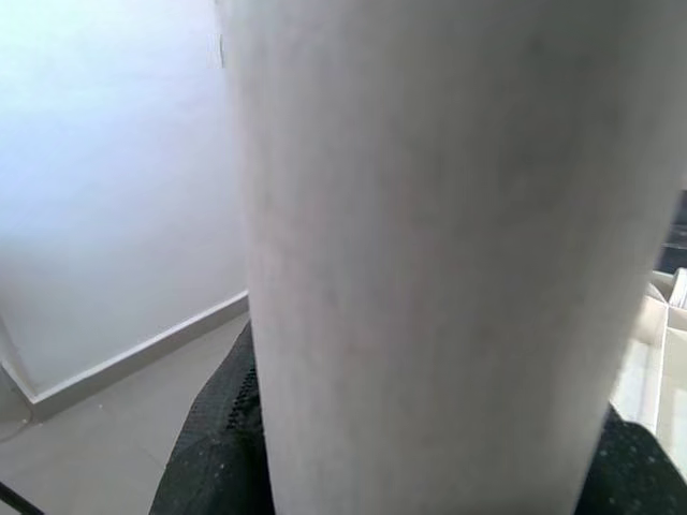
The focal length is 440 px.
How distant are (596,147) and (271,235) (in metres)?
0.04

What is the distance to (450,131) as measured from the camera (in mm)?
43

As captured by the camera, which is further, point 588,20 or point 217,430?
point 217,430

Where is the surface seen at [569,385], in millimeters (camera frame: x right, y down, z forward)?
(30, 17, 58)

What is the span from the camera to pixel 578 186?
0.05 metres

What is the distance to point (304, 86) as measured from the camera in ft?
0.14

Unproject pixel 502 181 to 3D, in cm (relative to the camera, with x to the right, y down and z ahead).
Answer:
(1.6, -0.8, 4.5)

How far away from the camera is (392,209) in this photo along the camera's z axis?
0.04m

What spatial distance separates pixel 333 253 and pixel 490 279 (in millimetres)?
18

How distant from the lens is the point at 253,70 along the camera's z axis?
1.77 inches

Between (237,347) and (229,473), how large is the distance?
2.1 cm

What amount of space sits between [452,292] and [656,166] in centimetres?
2.8

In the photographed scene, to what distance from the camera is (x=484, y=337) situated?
51mm

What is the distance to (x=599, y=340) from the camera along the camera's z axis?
5.7cm

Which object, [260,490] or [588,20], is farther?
[260,490]

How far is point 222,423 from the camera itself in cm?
6.4

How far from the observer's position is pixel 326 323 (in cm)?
5.2

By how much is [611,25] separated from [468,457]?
5.3 cm

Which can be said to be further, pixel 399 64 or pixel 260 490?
pixel 260 490

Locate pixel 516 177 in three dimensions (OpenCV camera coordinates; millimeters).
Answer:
(17, -8, 45)
